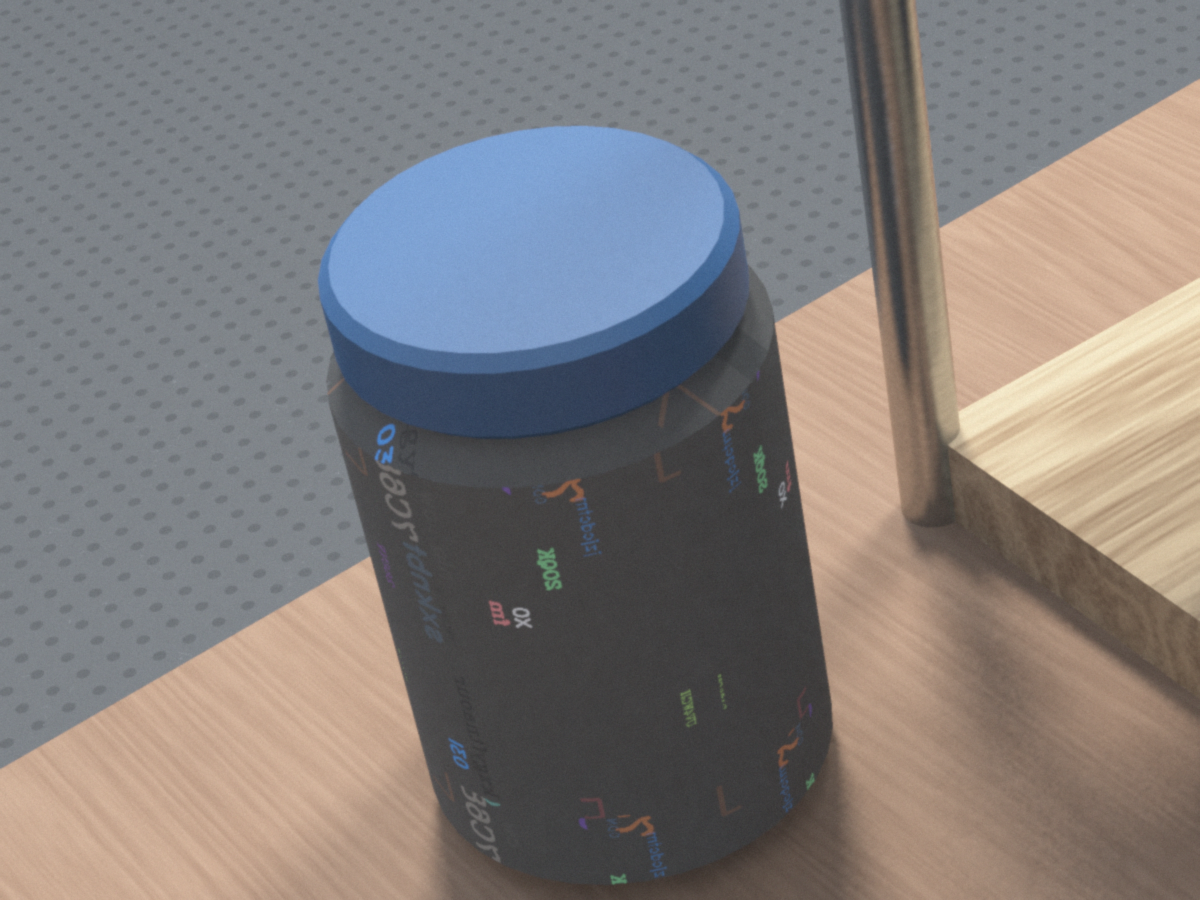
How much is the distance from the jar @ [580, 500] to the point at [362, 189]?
~145.9 centimetres

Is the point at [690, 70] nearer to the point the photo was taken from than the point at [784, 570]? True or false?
false

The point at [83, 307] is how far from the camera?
About 178.3 centimetres from the camera.

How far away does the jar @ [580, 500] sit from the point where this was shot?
It's about 40.2 centimetres away.

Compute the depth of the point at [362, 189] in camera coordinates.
Close to 184.2 centimetres.

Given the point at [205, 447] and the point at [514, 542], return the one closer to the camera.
The point at [514, 542] is nearer.

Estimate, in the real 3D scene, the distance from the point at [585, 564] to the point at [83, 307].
Close to 141.6 centimetres.

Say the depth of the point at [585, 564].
Its depth is about 40.8 centimetres.

